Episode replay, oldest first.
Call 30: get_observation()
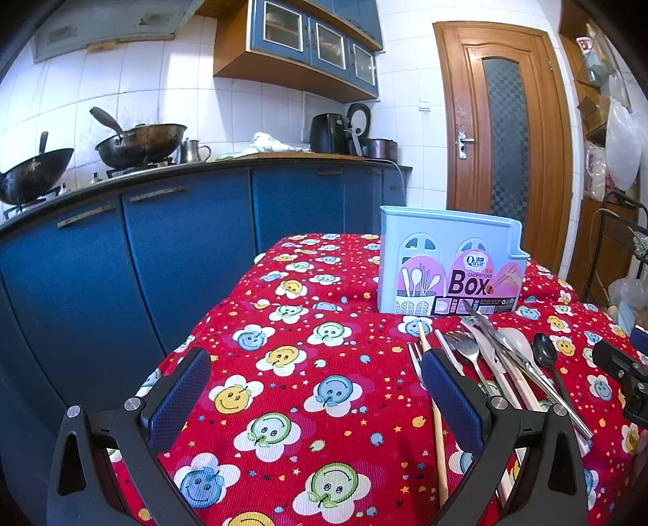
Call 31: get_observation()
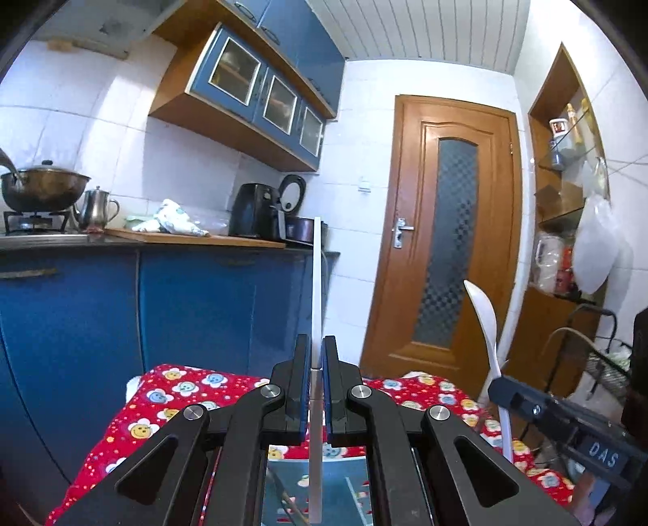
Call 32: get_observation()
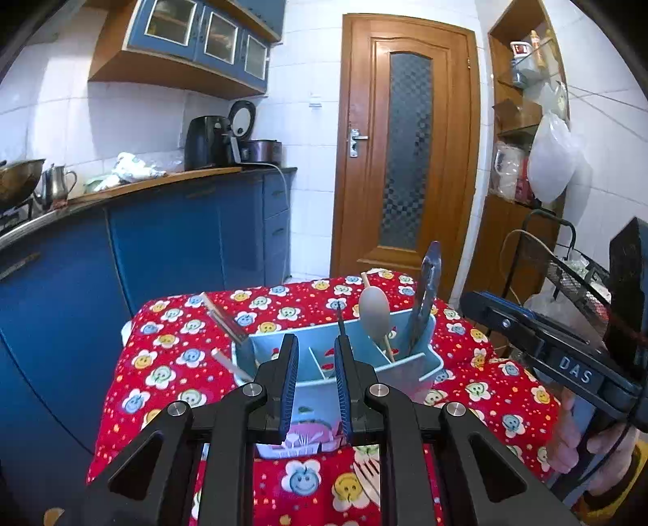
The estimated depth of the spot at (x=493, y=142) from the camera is 99 cm.
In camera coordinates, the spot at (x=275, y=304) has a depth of 43 cm.
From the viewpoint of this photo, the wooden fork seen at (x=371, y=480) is 16 cm away.
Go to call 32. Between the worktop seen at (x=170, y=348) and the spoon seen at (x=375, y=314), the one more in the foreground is the spoon.
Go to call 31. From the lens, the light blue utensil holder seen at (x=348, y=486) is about 13 cm away.
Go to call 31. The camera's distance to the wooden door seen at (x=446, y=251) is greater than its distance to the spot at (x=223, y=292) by 55 cm.
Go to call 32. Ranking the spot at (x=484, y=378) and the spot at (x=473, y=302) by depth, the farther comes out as the spot at (x=484, y=378).
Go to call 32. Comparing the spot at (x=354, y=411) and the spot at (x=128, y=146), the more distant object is the spot at (x=128, y=146).
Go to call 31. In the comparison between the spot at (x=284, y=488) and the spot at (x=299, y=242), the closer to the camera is the spot at (x=284, y=488).
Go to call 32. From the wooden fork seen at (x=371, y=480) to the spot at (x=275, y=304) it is 32 cm.
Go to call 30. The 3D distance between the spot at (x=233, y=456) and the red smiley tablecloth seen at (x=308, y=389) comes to 7 cm.
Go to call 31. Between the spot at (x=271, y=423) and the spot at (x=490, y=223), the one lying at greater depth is the spot at (x=490, y=223).
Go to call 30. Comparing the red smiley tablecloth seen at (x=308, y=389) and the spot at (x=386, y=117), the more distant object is the spot at (x=386, y=117).
